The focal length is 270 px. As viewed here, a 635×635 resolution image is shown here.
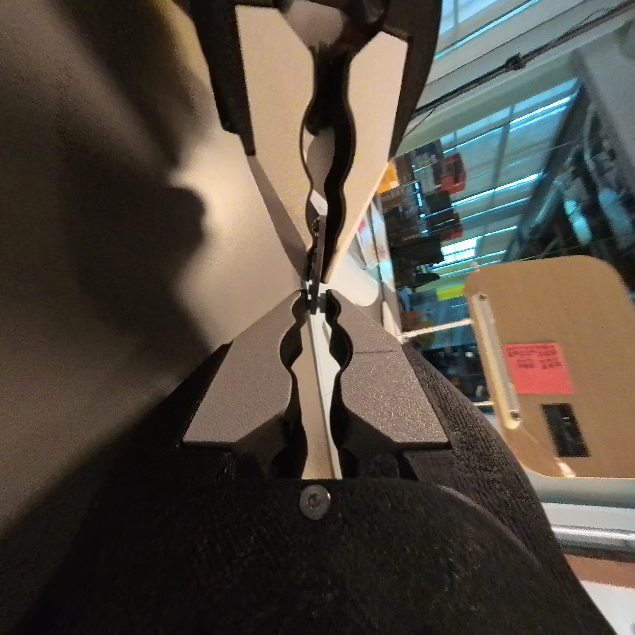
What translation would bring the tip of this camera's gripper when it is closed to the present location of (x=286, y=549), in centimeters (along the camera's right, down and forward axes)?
(-0.5, 5.2, -10.9)

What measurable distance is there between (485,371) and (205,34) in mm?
494

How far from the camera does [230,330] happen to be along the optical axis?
0.473 feet

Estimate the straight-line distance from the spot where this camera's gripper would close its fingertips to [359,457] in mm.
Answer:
96

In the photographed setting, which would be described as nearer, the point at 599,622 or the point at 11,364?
the point at 599,622

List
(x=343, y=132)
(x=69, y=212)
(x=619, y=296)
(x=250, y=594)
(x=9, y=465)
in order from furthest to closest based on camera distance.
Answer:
(x=619, y=296), (x=343, y=132), (x=69, y=212), (x=9, y=465), (x=250, y=594)

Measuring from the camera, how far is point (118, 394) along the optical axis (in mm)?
91

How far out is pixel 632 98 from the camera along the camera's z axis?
2249 mm

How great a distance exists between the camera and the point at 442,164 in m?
3.629

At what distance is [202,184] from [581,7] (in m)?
4.314

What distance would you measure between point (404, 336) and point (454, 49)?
368.3cm

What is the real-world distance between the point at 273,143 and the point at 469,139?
5001 millimetres

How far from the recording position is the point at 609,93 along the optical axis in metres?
2.326

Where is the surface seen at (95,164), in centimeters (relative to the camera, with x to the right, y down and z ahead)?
(-8.3, -5.7, 9.9)

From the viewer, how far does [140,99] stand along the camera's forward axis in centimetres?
12.2

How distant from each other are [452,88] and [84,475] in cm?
404.3

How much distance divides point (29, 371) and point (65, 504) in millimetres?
39

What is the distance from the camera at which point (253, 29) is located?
0.285 ft

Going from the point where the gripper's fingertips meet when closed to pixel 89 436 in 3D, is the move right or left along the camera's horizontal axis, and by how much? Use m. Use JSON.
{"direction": "left", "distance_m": 0.070}

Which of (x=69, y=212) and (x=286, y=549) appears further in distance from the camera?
(x=69, y=212)

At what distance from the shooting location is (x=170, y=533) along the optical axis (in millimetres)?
46

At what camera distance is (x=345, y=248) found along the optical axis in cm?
13.7

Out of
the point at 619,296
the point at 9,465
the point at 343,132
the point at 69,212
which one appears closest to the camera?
the point at 9,465

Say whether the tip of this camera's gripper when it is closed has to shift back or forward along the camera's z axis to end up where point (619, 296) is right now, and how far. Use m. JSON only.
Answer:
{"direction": "forward", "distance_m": 0.280}

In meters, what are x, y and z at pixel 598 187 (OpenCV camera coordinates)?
(3.188, -1.475, 3.019)

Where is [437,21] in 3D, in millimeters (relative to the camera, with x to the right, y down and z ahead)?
(46, -114, 102)

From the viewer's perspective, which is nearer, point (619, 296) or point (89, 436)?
point (89, 436)
